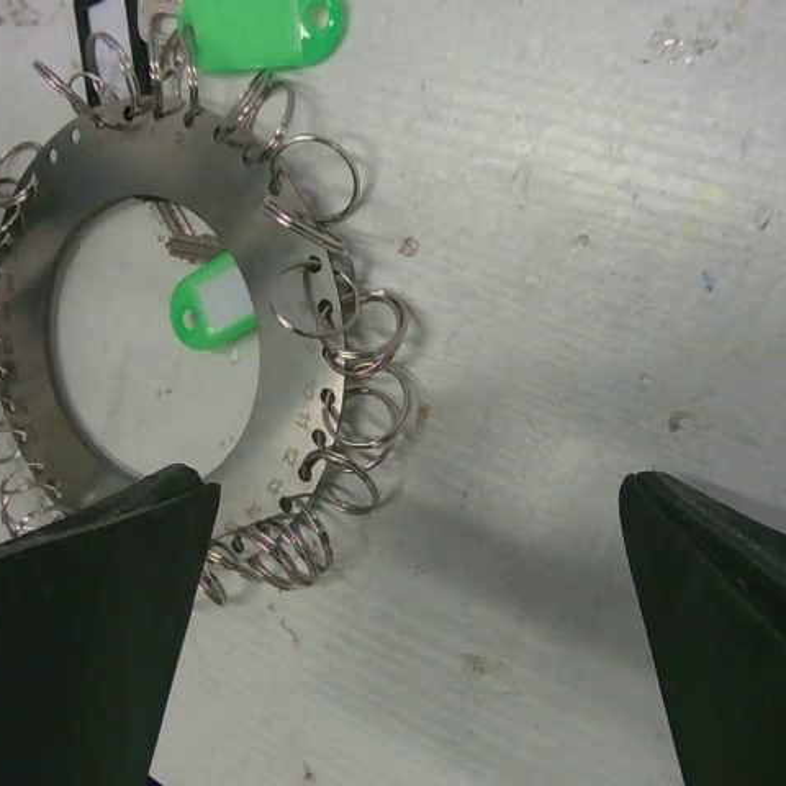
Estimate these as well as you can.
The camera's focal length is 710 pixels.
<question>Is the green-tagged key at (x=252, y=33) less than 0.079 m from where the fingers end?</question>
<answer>No</answer>
